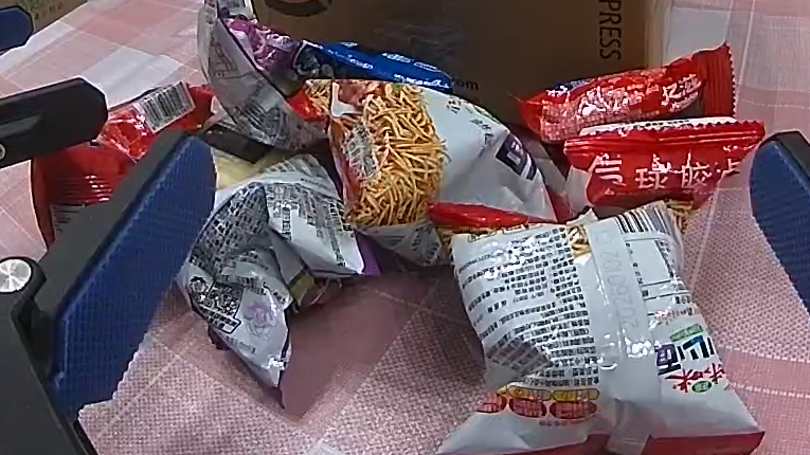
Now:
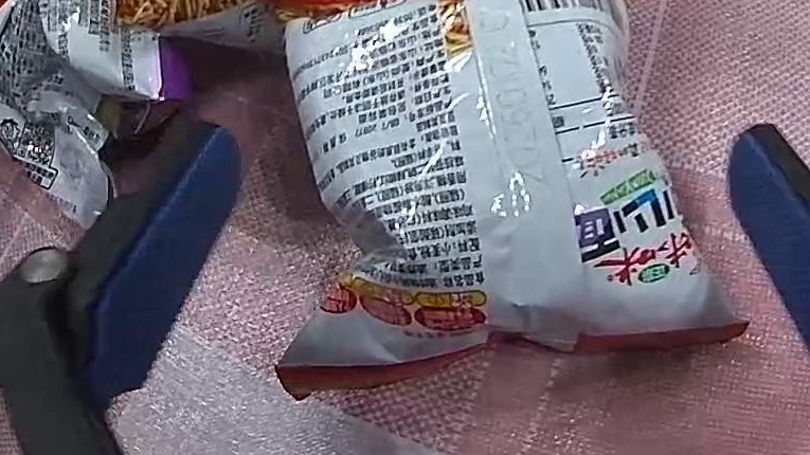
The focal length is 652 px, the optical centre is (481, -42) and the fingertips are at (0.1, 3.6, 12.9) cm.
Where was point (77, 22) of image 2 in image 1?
[298, 215]
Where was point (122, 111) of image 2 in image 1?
[312, 284]
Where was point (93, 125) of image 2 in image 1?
[282, 291]
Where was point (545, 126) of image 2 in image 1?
[638, 295]
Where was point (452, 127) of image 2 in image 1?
[580, 295]
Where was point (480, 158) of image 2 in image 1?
[598, 311]
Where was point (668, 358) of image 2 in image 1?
out of view
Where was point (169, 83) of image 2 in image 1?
[367, 265]
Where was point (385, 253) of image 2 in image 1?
[535, 366]
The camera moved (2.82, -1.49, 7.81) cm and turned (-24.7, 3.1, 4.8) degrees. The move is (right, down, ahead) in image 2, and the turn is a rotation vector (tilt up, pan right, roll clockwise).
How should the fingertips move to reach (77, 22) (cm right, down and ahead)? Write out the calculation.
In image 1: (298, 215)
Lens distortion: too large to triangulate
Estimated depth ≈ 13.4 cm
Right of the camera ≈ -9.7 cm
Down from the camera ≈ 1.5 cm
Offset = (right, down, depth) - fingertips = (-9.7, 1.5, 13.4) - (0.1, 3.6, 12.9) = (-9.8, -2.1, 0.5) cm
Between the fingers? no
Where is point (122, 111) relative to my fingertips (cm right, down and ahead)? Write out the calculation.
In image 1: (312, 284)
Lens distortion: too large to triangulate
Estimated depth ≈ 14.7 cm
Right of the camera ≈ -9.3 cm
Down from the camera ≈ 4.0 cm
Offset = (right, down, depth) - fingertips = (-9.3, 4.0, 14.7) - (0.1, 3.6, 12.9) = (-9.4, 0.4, 1.8) cm
Between the fingers? no
